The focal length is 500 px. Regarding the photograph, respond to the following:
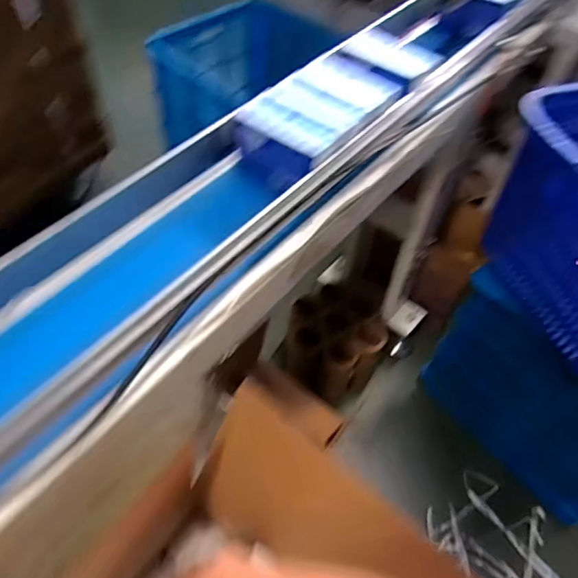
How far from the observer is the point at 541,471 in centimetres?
133.7

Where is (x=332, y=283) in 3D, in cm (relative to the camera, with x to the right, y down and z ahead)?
(13.3, -1.8, 153.7)

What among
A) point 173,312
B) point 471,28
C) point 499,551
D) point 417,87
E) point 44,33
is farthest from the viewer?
point 44,33

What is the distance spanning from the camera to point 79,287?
2.250 ft

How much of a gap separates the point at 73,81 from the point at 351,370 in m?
1.282

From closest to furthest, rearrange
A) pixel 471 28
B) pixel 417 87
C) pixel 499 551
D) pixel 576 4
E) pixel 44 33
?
pixel 417 87, pixel 471 28, pixel 576 4, pixel 499 551, pixel 44 33

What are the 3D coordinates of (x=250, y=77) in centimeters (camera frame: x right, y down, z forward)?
(-15.5, -84.4, 201.0)

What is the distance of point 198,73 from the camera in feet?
5.924

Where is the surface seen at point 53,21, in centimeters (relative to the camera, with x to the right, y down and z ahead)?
(-69.2, -78.7, 147.9)

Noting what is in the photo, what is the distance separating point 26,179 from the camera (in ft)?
5.436

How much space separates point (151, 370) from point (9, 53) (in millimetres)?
1295

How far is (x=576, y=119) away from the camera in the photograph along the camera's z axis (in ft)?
4.043

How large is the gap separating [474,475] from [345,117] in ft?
3.709

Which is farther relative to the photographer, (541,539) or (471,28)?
(541,539)

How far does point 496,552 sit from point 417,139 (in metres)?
1.079

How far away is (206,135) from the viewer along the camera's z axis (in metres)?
0.704

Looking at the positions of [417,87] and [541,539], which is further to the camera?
[541,539]

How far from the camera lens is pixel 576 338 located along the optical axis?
0.992 metres

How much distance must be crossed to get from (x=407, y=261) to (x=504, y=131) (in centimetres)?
40.9

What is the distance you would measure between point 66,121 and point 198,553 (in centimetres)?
151.2

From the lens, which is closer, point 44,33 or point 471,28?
point 471,28

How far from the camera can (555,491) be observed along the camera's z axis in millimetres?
1322

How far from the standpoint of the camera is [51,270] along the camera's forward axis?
629mm
